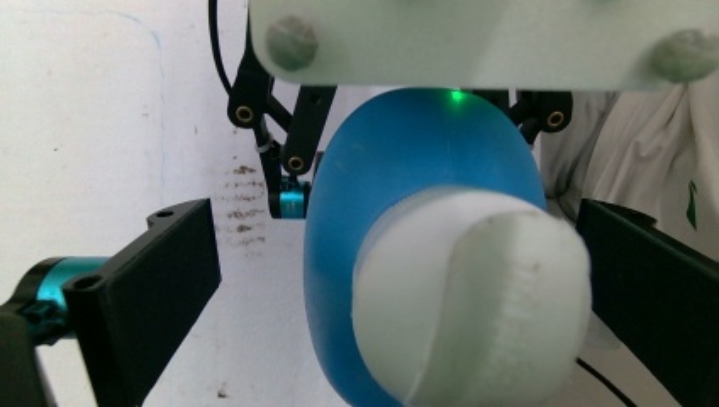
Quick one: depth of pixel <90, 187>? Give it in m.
0.278 meters
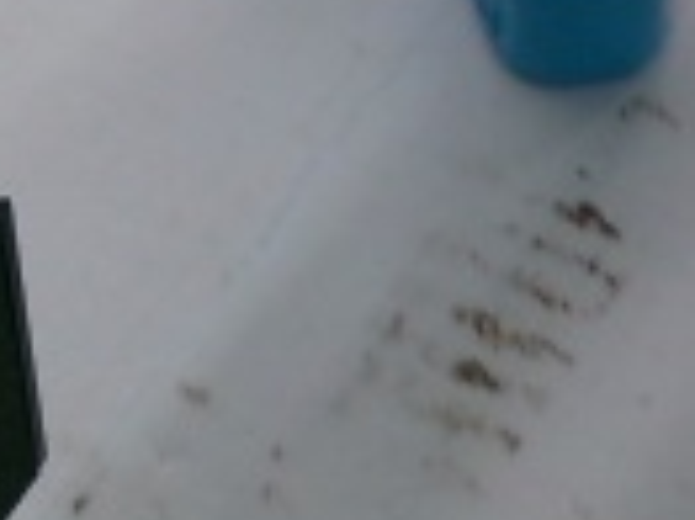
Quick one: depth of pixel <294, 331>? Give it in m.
0.257 meters
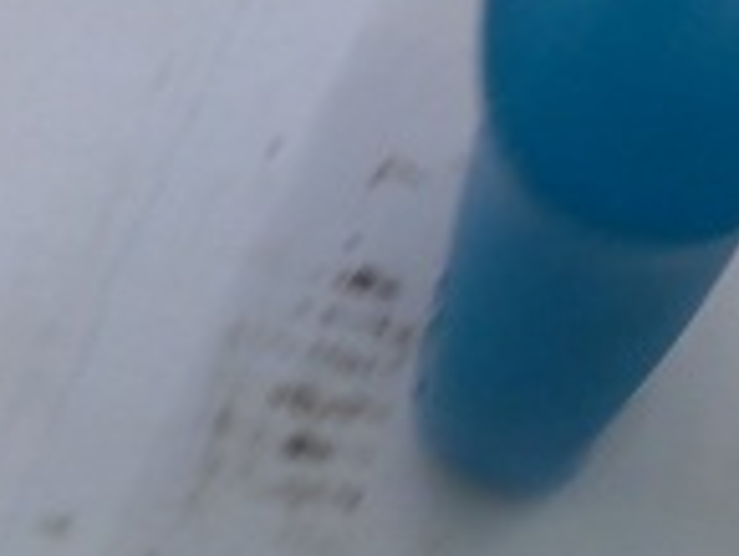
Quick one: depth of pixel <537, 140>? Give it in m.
0.144 meters
